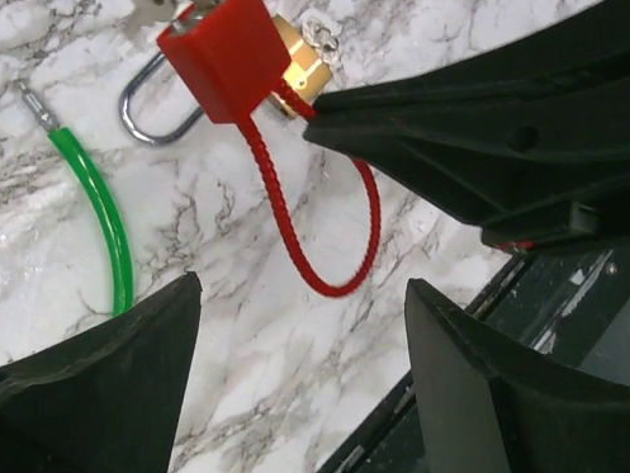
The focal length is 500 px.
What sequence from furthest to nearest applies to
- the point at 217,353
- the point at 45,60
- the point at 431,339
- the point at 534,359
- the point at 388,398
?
the point at 388,398 > the point at 217,353 > the point at 45,60 > the point at 431,339 > the point at 534,359

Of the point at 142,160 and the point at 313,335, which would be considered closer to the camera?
the point at 142,160

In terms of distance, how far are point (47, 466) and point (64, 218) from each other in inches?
10.63

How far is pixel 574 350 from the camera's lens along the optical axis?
0.489m

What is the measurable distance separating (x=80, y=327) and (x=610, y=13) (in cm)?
31.7

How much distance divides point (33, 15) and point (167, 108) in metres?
0.090

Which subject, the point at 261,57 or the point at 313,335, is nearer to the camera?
the point at 261,57

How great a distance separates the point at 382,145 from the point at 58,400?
0.137m

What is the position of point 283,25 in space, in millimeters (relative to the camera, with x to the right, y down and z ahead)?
(-21, -142, 332)

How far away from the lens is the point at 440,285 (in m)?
0.422

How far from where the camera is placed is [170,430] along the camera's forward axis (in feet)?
0.403

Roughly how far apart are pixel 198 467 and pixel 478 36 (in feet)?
1.326

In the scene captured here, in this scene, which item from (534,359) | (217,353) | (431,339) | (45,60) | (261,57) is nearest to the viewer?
(534,359)

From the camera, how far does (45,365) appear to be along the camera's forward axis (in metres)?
0.083

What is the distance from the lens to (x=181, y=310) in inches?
5.08

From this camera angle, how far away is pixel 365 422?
1.343 ft

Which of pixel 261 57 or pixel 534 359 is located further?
pixel 261 57

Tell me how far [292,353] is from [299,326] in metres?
0.021

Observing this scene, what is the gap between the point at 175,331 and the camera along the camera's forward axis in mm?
124

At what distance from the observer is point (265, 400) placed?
370 mm

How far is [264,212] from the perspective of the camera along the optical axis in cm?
35.6

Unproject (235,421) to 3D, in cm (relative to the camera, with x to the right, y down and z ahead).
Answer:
(-5.8, 13.4, 36.3)

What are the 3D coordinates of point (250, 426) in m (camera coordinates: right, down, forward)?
(-0.047, 0.140, 0.368)
